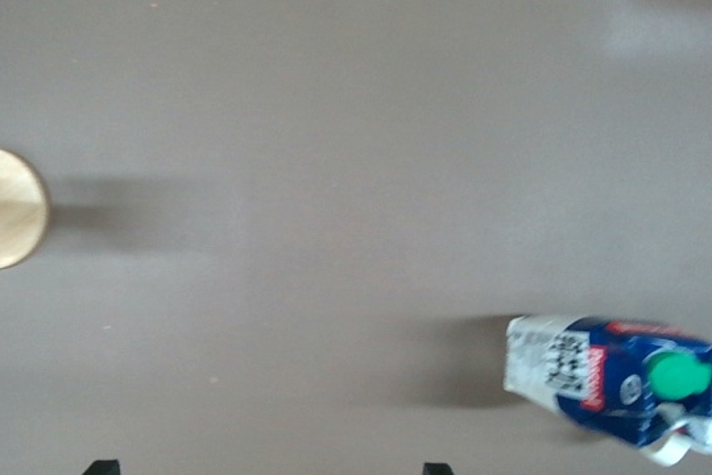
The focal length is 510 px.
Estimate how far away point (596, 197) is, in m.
0.511
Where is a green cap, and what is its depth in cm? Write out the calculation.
Position in the image: (678, 376)
Edge pixels: (681, 352), (681, 399)
Span in the image = 399 − 352 = 47 px
True span ≈ 3.0 cm
Depth = focal length × true span ÷ span in the image = 510 × 3.0 ÷ 47 = 32.6 cm
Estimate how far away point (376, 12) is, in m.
0.505
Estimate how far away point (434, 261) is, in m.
0.519
